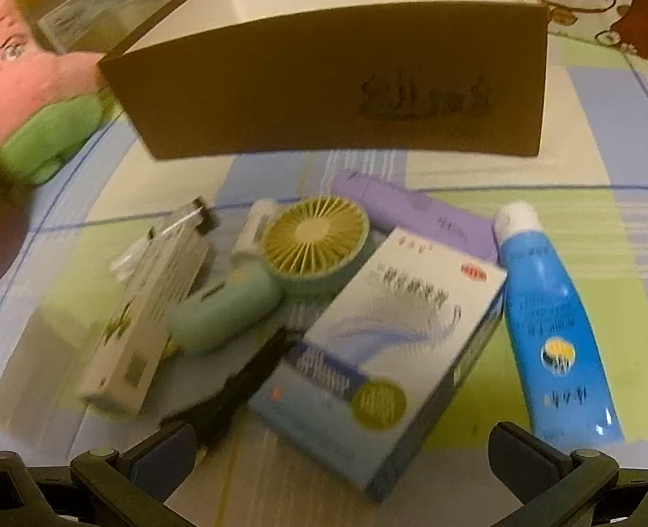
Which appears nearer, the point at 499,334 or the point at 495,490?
the point at 495,490

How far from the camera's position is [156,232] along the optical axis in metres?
0.31

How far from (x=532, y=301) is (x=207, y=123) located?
0.28 metres

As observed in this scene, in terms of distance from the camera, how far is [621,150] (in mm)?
285

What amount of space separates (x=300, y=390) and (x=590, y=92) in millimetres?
355

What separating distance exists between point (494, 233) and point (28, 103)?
0.47 meters

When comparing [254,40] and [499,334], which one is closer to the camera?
[499,334]

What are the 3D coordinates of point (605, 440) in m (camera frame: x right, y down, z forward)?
(0.131, 0.078, 0.170)

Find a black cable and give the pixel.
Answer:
(240, 383)

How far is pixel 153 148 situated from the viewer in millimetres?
399

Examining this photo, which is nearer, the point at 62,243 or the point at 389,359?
the point at 389,359

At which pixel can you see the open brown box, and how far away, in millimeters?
[344,78], 292 millimeters

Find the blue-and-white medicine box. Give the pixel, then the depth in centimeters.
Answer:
(392,346), 19.0 centimeters

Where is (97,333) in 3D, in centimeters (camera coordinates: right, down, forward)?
(-16.2, 4.6, 29.6)

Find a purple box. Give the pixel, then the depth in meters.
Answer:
(417,212), 0.267 meters

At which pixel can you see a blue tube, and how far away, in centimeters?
(557, 322), 20.6 centimeters

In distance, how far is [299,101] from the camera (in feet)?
1.04

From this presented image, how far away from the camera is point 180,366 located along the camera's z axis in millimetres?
259

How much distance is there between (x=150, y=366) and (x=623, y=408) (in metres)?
0.25

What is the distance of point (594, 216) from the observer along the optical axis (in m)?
0.26

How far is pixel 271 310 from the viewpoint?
0.26 metres

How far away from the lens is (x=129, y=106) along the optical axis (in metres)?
0.36
